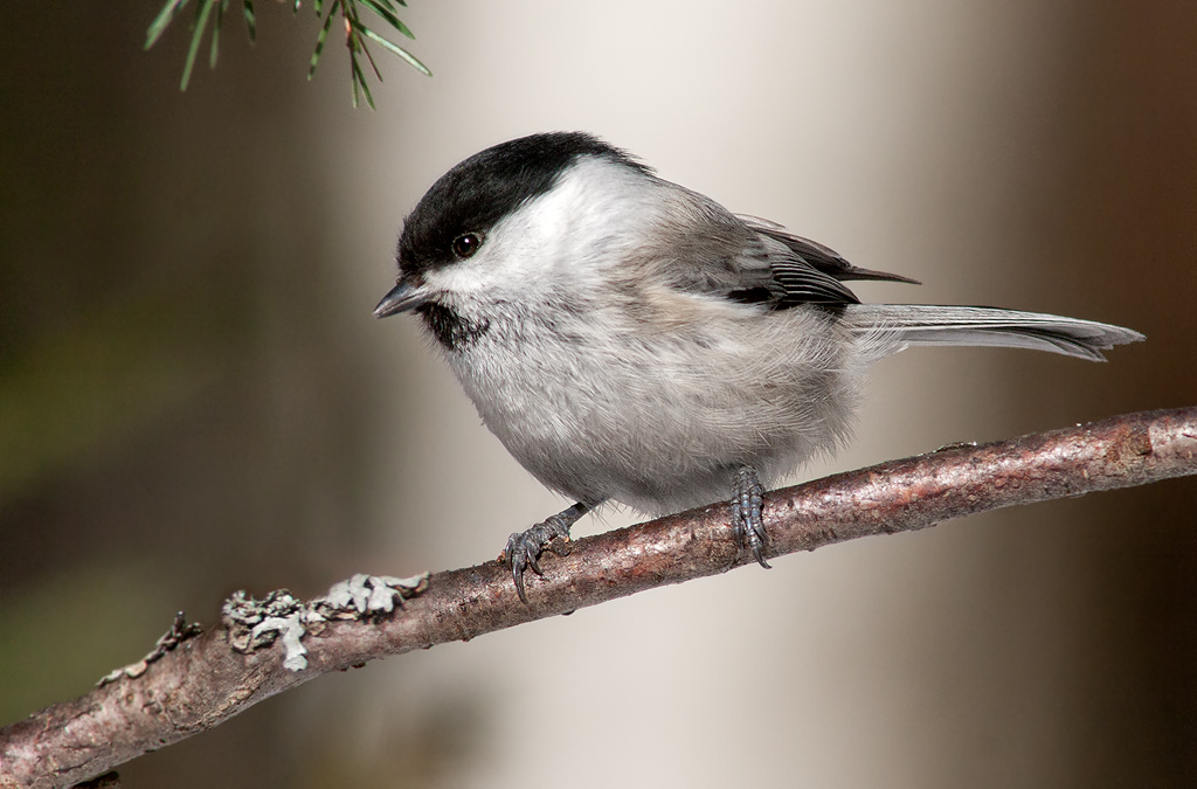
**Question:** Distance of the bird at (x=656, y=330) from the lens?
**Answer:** 0.221m

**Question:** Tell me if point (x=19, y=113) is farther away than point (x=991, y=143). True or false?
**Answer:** false

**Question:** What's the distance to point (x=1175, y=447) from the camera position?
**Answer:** 0.187m

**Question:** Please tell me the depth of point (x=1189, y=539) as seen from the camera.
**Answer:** 0.302m

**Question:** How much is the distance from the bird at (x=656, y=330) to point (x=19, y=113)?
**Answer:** 0.128m

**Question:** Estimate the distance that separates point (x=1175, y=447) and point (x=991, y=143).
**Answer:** 0.147m

